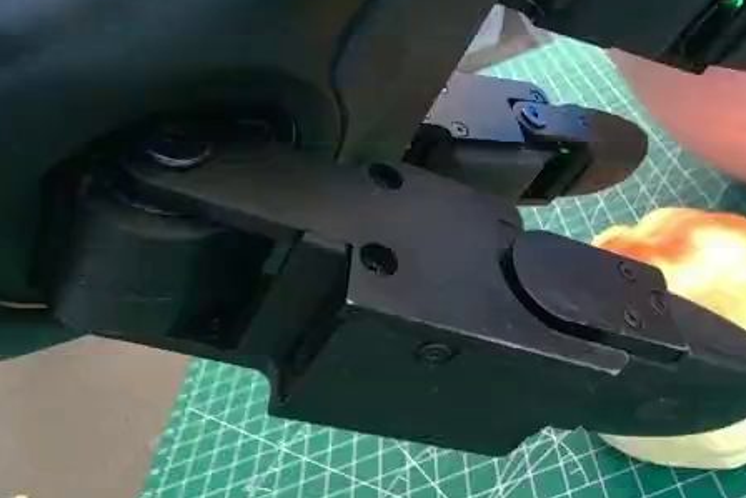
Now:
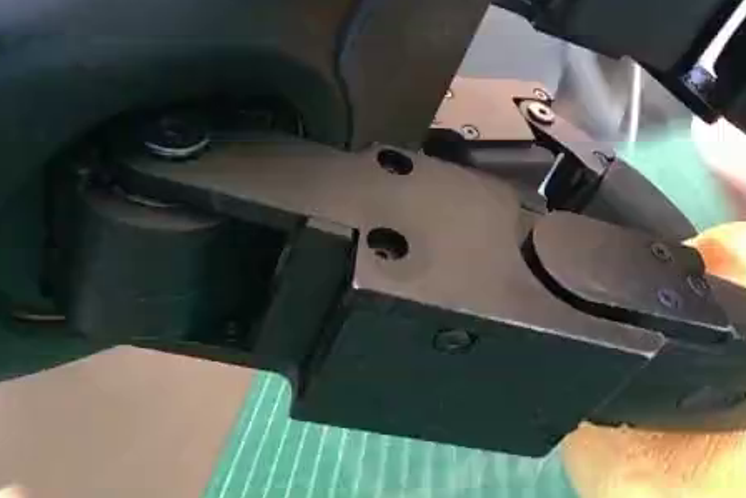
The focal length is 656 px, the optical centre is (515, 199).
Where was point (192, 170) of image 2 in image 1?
on the gripper
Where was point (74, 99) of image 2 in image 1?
on the gripper
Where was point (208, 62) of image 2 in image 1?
on the gripper
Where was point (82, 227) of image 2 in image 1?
on the gripper
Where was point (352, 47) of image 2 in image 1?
on the gripper
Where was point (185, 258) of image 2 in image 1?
on the gripper
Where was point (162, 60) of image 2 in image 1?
on the gripper
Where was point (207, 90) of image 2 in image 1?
on the gripper
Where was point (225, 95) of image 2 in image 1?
on the gripper
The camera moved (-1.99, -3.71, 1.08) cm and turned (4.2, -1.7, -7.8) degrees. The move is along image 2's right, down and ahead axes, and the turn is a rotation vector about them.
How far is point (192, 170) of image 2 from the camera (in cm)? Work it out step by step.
Same point in image 1: it moves with the camera, so can't triangulate
Estimated depth ≈ 5.7 cm
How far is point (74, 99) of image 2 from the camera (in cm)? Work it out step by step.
Same point in image 1: it moves with the camera, so can't triangulate
Estimated depth ≈ 5.1 cm
